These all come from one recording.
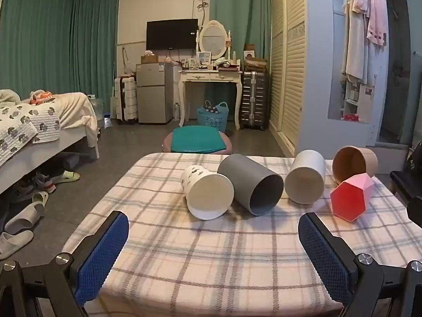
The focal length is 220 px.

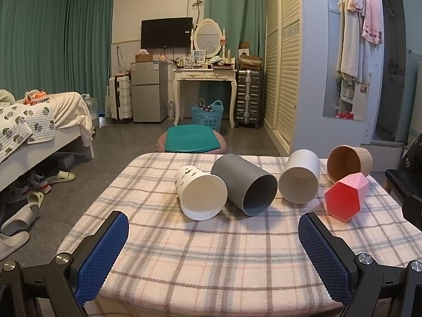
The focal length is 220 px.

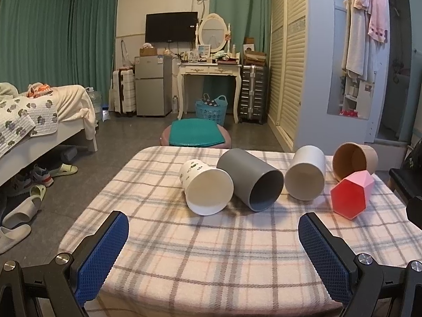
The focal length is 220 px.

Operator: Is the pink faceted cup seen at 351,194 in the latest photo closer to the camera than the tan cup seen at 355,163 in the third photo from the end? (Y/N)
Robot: Y
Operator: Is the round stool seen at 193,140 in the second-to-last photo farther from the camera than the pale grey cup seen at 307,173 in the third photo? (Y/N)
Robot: Y
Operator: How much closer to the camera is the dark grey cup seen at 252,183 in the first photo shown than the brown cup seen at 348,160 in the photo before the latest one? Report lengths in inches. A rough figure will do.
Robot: 4 in
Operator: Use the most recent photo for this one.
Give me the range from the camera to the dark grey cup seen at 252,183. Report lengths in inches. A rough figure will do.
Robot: 11 in
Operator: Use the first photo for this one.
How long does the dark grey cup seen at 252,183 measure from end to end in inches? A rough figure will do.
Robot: 4 in
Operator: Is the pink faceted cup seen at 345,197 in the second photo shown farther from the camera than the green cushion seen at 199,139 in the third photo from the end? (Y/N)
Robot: N
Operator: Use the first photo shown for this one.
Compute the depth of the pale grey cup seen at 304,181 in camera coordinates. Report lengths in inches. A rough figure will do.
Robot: 13 in
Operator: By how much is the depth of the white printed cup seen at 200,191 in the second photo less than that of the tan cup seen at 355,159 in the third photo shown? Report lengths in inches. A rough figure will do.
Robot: 4 in
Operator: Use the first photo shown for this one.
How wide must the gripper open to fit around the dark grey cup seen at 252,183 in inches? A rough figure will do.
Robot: 3 in
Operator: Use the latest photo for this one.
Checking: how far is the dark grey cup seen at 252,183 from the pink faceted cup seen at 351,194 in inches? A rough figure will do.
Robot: 6 in
